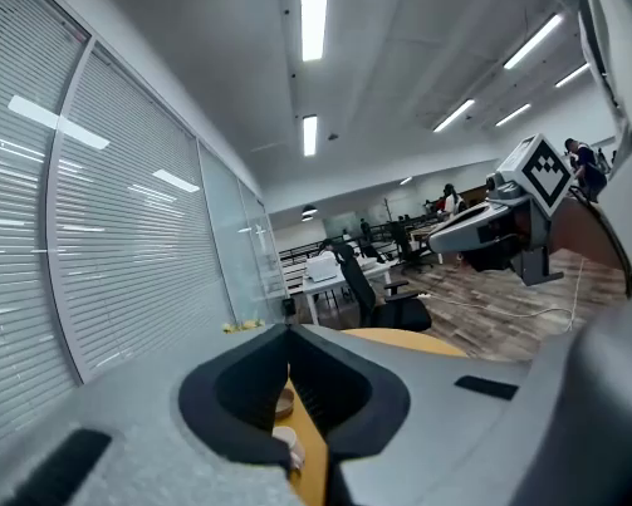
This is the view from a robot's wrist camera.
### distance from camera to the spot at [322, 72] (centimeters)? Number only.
221.2

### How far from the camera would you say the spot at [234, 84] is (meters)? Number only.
1.810

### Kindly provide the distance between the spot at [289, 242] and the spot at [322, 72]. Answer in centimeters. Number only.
426.2

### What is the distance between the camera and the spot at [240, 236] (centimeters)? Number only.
200.1

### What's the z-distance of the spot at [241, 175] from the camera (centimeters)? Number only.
264.3

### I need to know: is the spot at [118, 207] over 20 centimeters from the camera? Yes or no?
yes

